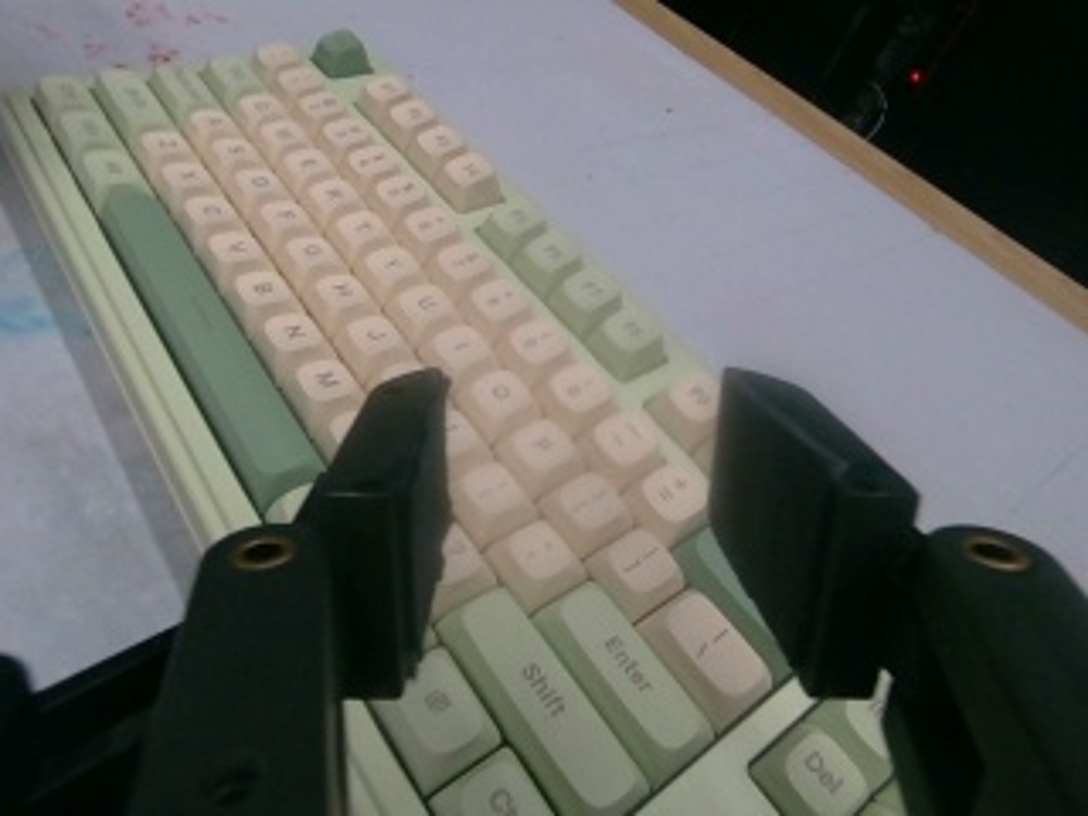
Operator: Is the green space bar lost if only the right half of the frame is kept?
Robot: yes
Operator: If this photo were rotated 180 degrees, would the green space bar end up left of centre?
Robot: no
